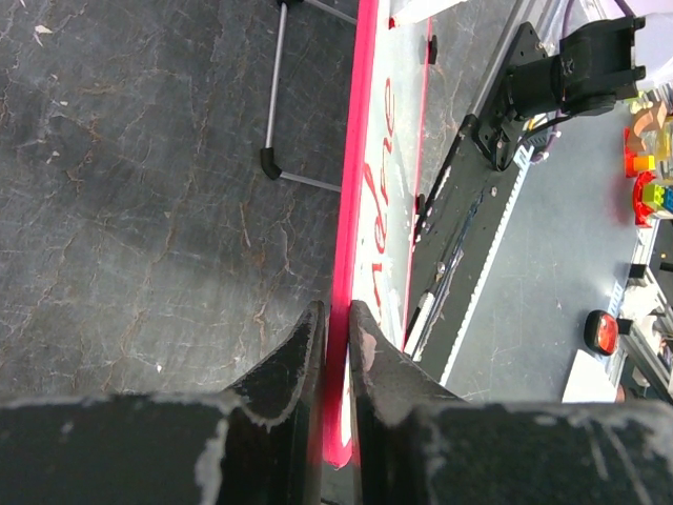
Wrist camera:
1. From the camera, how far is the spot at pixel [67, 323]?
About 28.0cm
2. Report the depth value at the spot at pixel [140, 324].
About 30.6cm
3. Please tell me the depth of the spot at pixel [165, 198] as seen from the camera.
About 31.5cm
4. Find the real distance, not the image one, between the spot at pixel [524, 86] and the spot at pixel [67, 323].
About 51.8cm
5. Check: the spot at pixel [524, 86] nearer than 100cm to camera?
Yes
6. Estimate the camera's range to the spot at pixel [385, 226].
About 20.3cm
